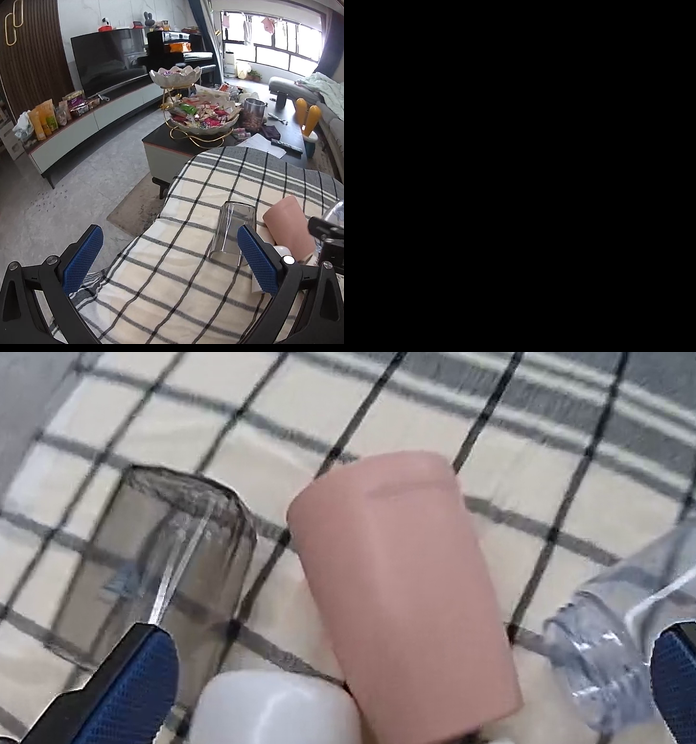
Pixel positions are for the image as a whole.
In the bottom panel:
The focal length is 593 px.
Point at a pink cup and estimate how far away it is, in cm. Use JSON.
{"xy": [403, 603], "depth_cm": 20.3}
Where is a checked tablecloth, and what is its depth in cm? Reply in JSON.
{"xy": [498, 397], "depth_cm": 32.2}
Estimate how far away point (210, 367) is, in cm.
33.2
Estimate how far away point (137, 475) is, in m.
0.233
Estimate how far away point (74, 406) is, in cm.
31.8
